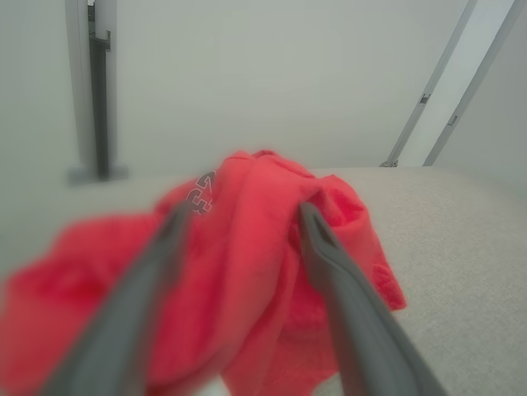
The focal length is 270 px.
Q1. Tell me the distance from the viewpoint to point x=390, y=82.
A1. In this image, the depth of point x=390, y=82 is roughly 87.8 cm.

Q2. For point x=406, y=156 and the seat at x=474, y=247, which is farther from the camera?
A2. Of point x=406, y=156 and the seat at x=474, y=247, the one sitting further away is point x=406, y=156.

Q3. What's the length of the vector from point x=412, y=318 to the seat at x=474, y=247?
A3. As the crow flies, point x=412, y=318 to the seat at x=474, y=247 is 21.1 cm.

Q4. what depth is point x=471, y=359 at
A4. Point x=471, y=359 lies at roughly 22.0 cm from the camera.

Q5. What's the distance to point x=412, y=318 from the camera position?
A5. The distance from the camera to point x=412, y=318 is 24.1 cm.

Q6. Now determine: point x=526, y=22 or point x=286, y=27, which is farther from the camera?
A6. Of point x=526, y=22 and point x=286, y=27, the one sitting further away is point x=526, y=22.

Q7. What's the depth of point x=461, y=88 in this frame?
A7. From where the picture was taken, point x=461, y=88 is about 86.8 cm away.

